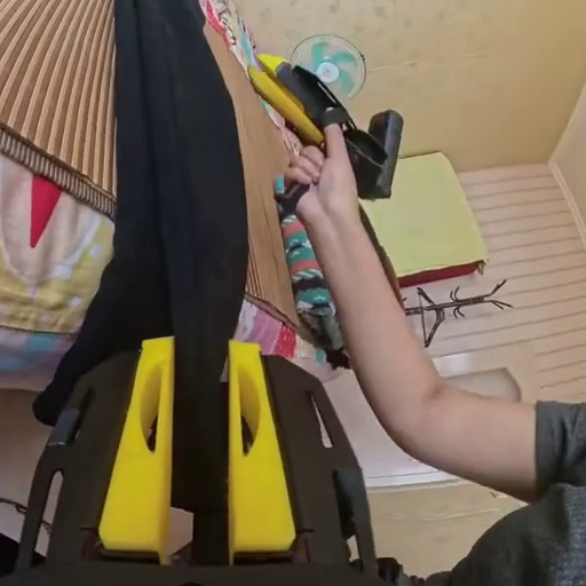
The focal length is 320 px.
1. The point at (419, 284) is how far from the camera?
Maybe 2.86 m.
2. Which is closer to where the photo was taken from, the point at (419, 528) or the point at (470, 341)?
The point at (419, 528) is nearer.
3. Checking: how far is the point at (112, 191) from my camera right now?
It's about 0.19 m away.
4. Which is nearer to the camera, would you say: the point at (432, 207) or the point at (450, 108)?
the point at (450, 108)
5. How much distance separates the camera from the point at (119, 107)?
Close to 0.21 m.
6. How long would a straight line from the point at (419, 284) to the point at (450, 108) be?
About 1.49 m.
